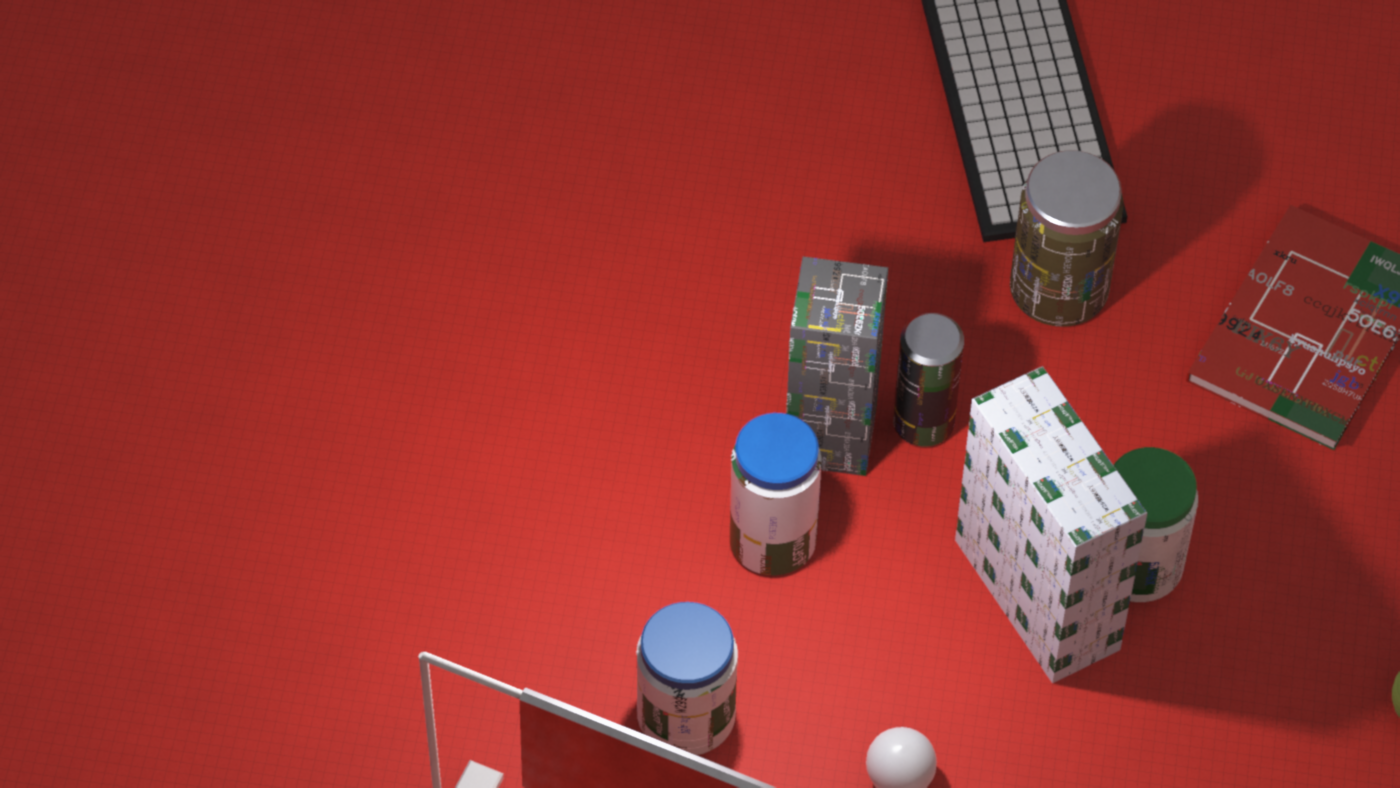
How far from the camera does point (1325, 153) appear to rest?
354.6 centimetres

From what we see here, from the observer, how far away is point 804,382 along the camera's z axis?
10.659ft

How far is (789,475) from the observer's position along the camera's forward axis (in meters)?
3.179

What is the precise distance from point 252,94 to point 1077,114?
745mm

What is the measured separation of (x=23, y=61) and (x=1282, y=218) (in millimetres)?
1145

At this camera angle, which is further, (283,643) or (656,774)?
(283,643)

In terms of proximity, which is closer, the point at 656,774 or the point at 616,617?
the point at 656,774

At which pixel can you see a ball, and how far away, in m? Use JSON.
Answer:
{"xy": [901, 759], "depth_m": 3.147}

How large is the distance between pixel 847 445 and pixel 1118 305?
0.302 meters

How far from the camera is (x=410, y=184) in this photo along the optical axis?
3.519m

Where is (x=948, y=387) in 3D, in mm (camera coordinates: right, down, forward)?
(208, -5, 3298)

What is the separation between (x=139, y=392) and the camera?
11.142 ft

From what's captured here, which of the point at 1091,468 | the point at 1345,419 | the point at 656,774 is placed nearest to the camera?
the point at 656,774

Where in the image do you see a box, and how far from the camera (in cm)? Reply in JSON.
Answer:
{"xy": [1048, 524], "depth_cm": 309.8}

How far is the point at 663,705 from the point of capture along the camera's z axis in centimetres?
314.0

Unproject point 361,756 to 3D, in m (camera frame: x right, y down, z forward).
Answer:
(-0.275, 0.295, 3.206)

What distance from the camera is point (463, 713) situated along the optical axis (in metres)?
3.228

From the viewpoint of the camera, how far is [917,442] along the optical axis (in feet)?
11.033

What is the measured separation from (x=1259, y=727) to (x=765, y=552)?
0.429 m
